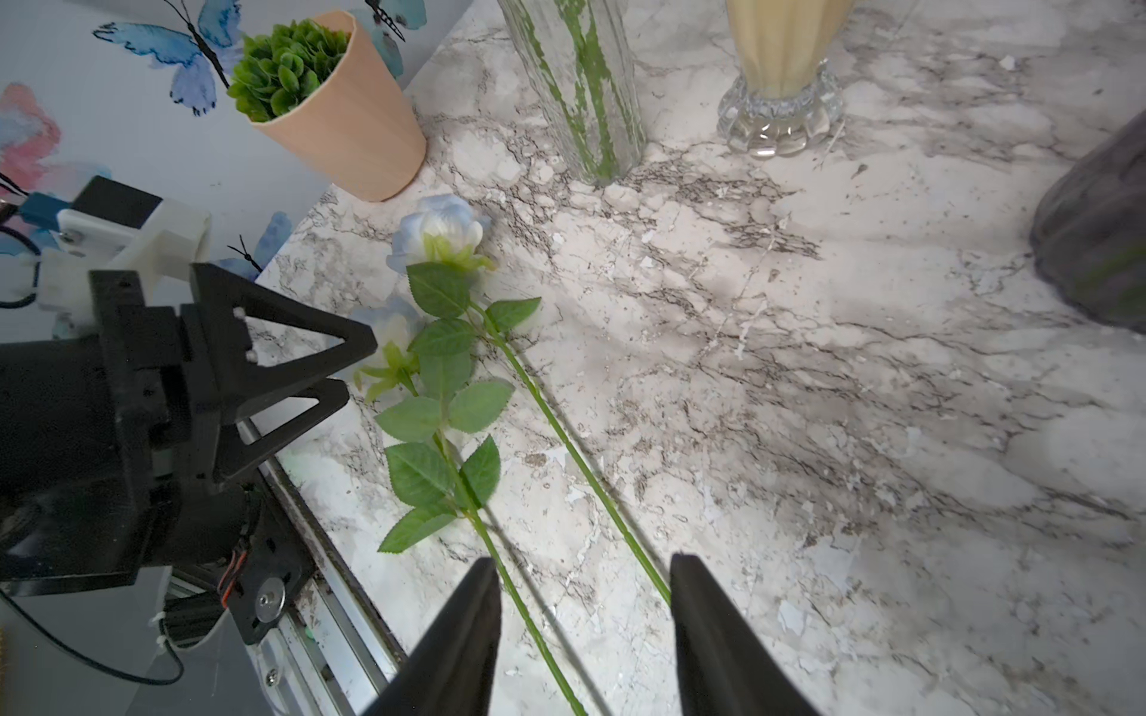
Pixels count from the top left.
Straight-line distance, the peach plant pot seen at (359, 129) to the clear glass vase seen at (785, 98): 364 millimetres.
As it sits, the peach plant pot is 118 millimetres tall.
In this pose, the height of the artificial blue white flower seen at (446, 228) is 67 millimetres.
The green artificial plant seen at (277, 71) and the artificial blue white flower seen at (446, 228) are 225 millimetres apart.
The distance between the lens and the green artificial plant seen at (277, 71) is 368 millimetres.
